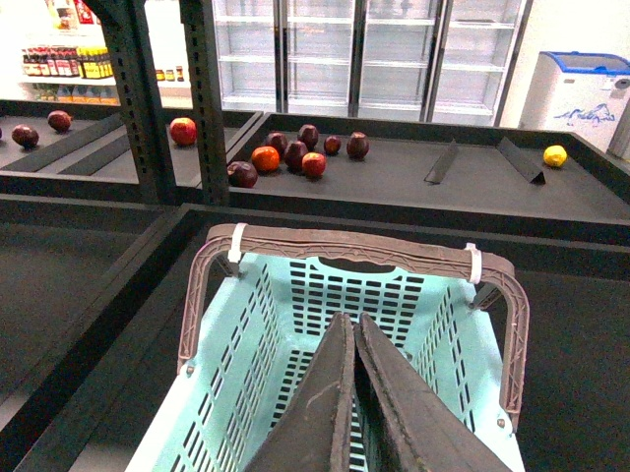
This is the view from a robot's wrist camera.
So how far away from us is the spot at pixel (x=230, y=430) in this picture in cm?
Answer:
42.3 centimeters.
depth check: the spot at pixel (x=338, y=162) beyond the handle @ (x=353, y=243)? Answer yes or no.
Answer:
Yes.
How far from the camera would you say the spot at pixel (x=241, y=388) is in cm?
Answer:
45.5 centimeters.
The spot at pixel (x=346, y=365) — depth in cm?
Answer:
7.6 centimeters.
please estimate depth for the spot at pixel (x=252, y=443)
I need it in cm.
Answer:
47.7 centimeters.
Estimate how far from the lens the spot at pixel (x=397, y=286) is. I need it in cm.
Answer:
55.4 centimeters.
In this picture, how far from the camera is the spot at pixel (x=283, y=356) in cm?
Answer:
60.0 centimeters.
